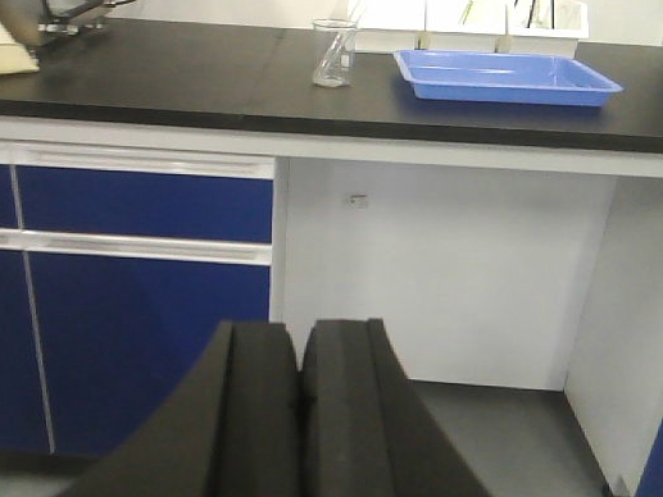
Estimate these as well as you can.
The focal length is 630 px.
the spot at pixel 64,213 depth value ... 0.93 meters.
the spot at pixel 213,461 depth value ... 0.07 meters.
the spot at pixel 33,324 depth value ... 1.02 meters.
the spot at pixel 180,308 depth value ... 1.00 meters.
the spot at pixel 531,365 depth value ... 1.47 meters.
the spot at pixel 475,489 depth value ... 0.07 meters.
